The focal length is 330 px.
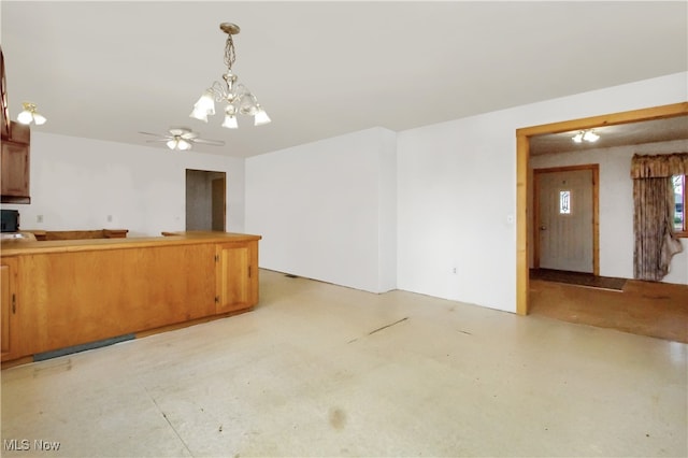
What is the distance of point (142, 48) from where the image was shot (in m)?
2.49

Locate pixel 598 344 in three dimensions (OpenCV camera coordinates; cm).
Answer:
(224, 102, 293)

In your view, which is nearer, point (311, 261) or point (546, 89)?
point (546, 89)

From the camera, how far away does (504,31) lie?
228cm

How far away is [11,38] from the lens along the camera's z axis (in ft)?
7.70

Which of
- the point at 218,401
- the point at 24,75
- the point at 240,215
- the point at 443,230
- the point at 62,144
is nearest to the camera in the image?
the point at 218,401

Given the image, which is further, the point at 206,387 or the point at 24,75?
the point at 24,75

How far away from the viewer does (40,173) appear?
520 cm

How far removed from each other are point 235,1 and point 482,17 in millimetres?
1521

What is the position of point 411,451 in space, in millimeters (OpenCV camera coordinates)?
(329, 1087, 1628)

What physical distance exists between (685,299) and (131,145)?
8.88 m

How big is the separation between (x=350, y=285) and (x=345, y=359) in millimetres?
2532

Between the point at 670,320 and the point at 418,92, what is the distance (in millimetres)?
3641

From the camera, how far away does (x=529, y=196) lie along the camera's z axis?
6910 mm

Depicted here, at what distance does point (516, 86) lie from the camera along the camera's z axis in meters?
3.23

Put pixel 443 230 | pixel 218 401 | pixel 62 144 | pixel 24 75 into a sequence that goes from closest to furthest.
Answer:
pixel 218 401, pixel 24 75, pixel 443 230, pixel 62 144

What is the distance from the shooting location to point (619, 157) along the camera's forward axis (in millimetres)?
5949

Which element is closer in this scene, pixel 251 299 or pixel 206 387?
pixel 206 387

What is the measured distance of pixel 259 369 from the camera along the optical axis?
2.46 m

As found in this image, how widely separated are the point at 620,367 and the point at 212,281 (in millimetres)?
3656

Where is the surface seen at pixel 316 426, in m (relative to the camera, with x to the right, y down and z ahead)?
(-0.15, 1.07, 1.81)

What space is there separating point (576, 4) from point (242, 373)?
3222mm

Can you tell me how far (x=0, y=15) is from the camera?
6.85 ft
